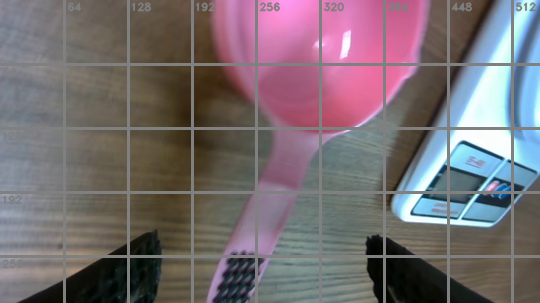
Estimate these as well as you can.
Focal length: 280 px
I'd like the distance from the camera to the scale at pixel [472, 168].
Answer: The range from the camera to the scale at pixel [472, 168] is 17.9 cm.
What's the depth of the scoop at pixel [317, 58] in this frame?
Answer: From where the picture was taken, the scoop at pixel [317, 58] is about 11.6 cm away.
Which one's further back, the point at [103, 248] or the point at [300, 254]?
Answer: Comparing the point at [300, 254] and the point at [103, 248], the more distant object is the point at [300, 254].
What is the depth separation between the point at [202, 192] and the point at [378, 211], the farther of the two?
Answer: The camera's distance to the point at [378, 211] is greater than its distance to the point at [202, 192] by 6.4 cm.
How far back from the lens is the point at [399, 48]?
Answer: The camera sees the point at [399, 48] at a depth of 10.2 cm.
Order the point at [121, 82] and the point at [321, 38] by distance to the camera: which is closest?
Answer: When the point at [121, 82] and the point at [321, 38] are compared by distance to the camera, the closer is the point at [121, 82].
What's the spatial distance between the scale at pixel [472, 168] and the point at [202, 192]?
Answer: The vector from the scale at pixel [472, 168] to the point at [202, 192] has a length of 17.4 cm.
